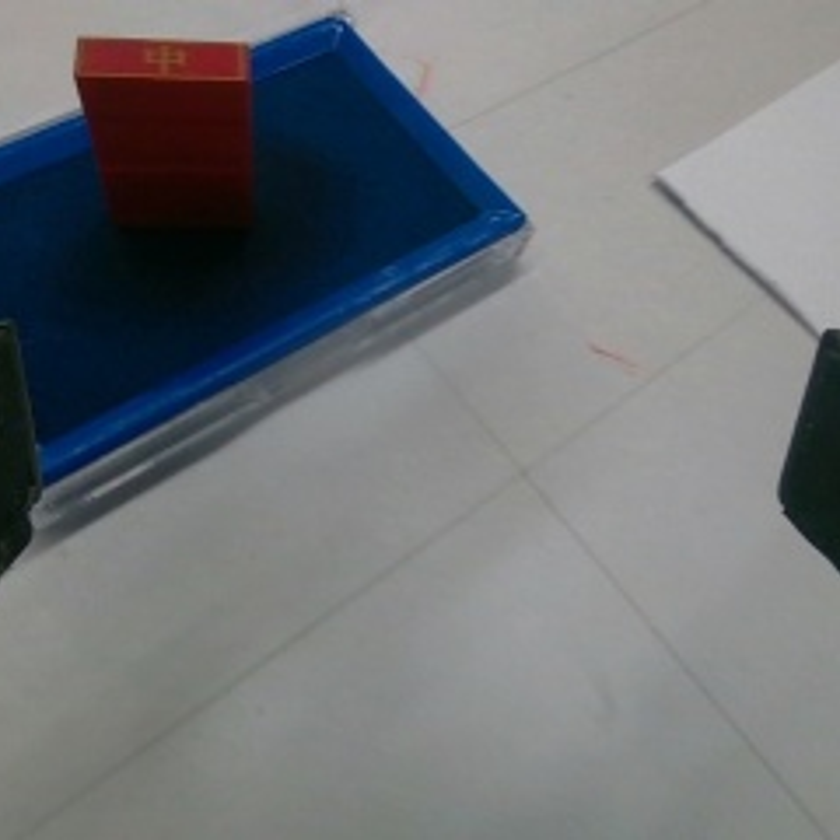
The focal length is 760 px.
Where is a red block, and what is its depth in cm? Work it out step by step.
Position in the image: (162, 89)
Endpoints: (92, 133), (250, 133)
Size in the image = 250 - 92 = 158 px
Real size ~ 3.2 cm
Depth = focal length * real size / size in the image = 760 * 3.2 / 158 = 15.4 cm
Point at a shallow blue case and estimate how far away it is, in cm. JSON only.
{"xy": [159, 313], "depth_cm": 16.7}
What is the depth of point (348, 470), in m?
0.17
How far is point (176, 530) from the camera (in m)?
0.16
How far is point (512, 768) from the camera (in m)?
0.15
